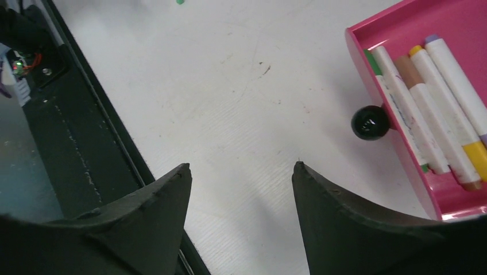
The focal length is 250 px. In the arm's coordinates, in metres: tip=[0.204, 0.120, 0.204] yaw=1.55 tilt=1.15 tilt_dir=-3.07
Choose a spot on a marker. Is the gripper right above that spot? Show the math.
Marker: at (450, 109)
Going straight down, the gripper lands at: (272, 189)
Gap right in the image ≈ 0.156 m
Gap up in the image ≈ 0.052 m
Image right, in the arm's axes = (cos(yaw), sin(yaw)) = (cos(1.55), sin(1.55)) = (0.021, 1.000)
Image up, in the arm's axes = (-sin(yaw), cos(yaw)) = (-1.000, 0.021)
Move = gap right · image right + gap up · image up = 0.156 · (0.021, 1.000) + 0.052 · (-1.000, 0.021) = (-0.049, 0.157) m
Goal = tip + move = (0.204, 0.120) + (-0.049, 0.157) = (0.155, 0.277) m
Distance to move = √((-0.049)² + 0.157²) = 0.164 m
Lined up (within 0.02 m)? 0.164 ≥ 0.02, so no
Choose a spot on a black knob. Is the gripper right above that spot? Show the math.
Black knob: at (371, 125)
Going straight down, the gripper lands at: (272, 189)
Gap right in the image ≈ 0.095 m
Gap up in the image ≈ 0.042 m
Image right, in the arm's axes = (cos(yaw), sin(yaw)) = (cos(1.55), sin(1.55)) = (0.021, 1.000)
Image up, in the arm's axes = (-sin(yaw), cos(yaw)) = (-1.000, 0.021)
Move = gap right · image right + gap up · image up = 0.095 · (0.021, 1.000) + 0.042 · (-1.000, 0.021) = (-0.040, 0.096) m
Goal = tip + move = (0.204, 0.120) + (-0.040, 0.096) = (0.164, 0.216) m
Distance to move = √((-0.040)² + 0.096²) = 0.104 m
Lined up (within 0.02 m)? 0.104 ≥ 0.02, so no
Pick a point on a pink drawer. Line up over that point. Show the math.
Pink drawer: at (398, 28)
Going straight down, the gripper lands at: (272, 189)
Gap right in the image ≈ 0.130 m
Gap up in the image ≈ 0.135 m
Image right, in the arm's axes = (cos(yaw), sin(yaw)) = (cos(1.55), sin(1.55)) = (0.021, 1.000)
Image up, in the arm's axes = (-sin(yaw), cos(yaw)) = (-1.000, 0.021)
Move = gap right · image right + gap up · image up = 0.130 · (0.021, 1.000) + 0.135 · (-1.000, 0.021) = (-0.132, 0.133) m
Goal = tip + move = (0.204, 0.120) + (-0.132, 0.133) = (0.072, 0.253) m
Distance to move = √((-0.132)² + 0.133²) = 0.187 m
Already lined up (within 0.02 m)? 0.187 ≥ 0.02, so no
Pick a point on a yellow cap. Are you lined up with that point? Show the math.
Yellow cap: at (416, 48)
Going straight down, the gripper lands at: (272, 189)
Gap right in the image ≈ 0.142 m
Gap up in the image ≈ 0.112 m
Image right, in the arm's axes = (cos(yaw), sin(yaw)) = (cos(1.55), sin(1.55)) = (0.021, 1.000)
Image up, in the arm's axes = (-sin(yaw), cos(yaw)) = (-1.000, 0.021)
Move = gap right · image right + gap up · image up = 0.142 · (0.021, 1.000) + 0.112 · (-1.000, 0.021) = (-0.109, 0.144) m
Goal = tip + move = (0.204, 0.120) + (-0.109, 0.144) = (0.095, 0.264) m
Distance to move = √((-0.109)² + 0.144²) = 0.181 m
Lined up (within 0.02 m)? 0.181 ≥ 0.02, so no
